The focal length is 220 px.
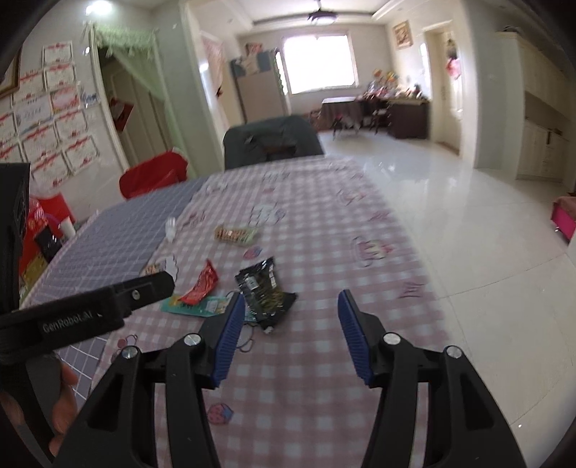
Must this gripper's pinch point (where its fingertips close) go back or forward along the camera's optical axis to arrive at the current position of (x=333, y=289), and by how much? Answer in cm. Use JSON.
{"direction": "forward", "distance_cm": 10.5}

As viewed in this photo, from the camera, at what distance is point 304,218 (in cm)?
35.4

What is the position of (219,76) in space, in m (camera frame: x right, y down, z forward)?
(-0.895, -2.102, 2.137)

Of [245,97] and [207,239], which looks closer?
[207,239]

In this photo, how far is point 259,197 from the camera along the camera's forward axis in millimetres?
446

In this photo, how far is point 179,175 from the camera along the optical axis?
3.235 ft

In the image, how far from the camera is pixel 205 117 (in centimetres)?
190.5

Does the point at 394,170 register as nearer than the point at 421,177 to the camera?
No

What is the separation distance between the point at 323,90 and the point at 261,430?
16.832 feet

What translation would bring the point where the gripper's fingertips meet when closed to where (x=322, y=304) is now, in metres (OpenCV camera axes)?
(0.033, 0.029, 0.092)

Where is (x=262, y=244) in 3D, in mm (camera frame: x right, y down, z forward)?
(-39, 5, 320)

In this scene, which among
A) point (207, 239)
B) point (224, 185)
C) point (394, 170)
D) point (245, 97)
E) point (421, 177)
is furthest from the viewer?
point (245, 97)

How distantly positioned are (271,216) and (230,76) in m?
3.597

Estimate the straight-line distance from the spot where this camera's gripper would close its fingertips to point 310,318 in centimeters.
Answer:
9.3

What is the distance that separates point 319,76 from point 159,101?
356.1 centimetres

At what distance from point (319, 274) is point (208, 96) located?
2378mm

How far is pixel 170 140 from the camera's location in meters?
1.940

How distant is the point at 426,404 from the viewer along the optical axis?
114mm

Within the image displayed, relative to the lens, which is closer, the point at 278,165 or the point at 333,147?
the point at 278,165

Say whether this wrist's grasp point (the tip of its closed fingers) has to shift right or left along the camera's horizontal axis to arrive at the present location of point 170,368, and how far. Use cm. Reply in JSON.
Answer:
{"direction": "left", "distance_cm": 4.1}

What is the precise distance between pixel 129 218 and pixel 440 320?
756mm

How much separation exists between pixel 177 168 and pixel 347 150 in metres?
2.567

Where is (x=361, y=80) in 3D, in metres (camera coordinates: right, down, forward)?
(1.582, -3.533, 3.735)

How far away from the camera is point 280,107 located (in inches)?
125.91

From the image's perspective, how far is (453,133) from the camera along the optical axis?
2544 millimetres

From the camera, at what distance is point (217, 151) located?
215.4 centimetres

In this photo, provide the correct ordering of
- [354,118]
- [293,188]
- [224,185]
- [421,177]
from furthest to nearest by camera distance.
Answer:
[354,118] > [421,177] > [224,185] > [293,188]
